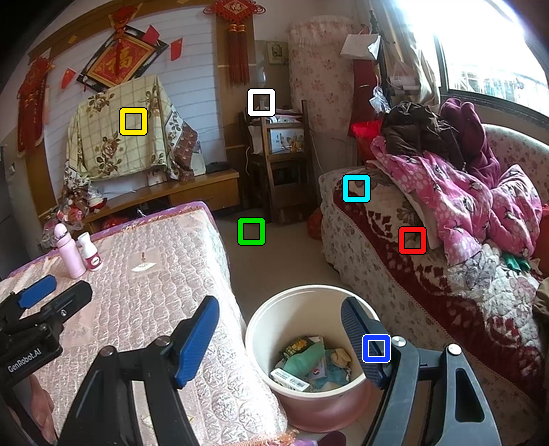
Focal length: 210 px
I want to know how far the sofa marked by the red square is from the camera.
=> About 53.3cm
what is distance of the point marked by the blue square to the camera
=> About 7.0cm
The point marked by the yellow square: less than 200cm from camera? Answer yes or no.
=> Yes
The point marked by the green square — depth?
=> About 153.5cm
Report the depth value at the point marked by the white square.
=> About 118.5cm
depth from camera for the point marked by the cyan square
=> About 68.7cm
